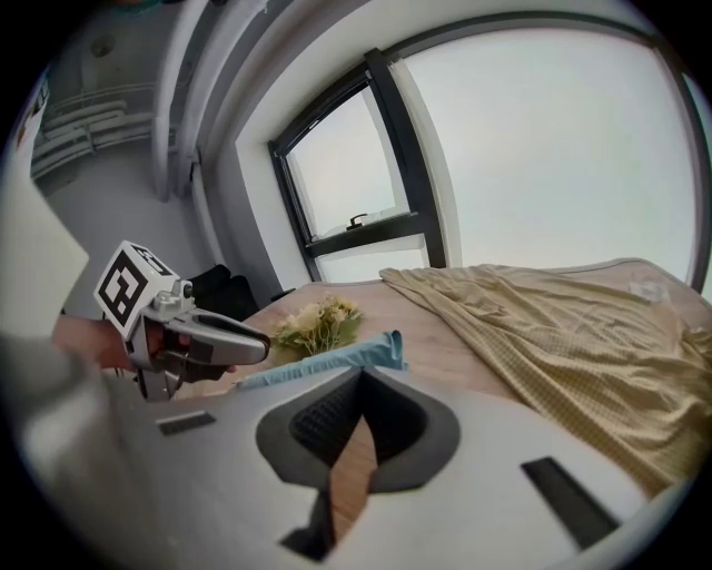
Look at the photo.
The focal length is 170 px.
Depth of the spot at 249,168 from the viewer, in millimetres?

881 mm.

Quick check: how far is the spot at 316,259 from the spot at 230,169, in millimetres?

960 mm.

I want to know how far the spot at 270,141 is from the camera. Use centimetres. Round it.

96 cm.

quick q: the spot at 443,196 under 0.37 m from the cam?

No.

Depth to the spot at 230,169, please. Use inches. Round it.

36 in.

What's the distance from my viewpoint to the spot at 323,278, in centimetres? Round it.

133 cm.

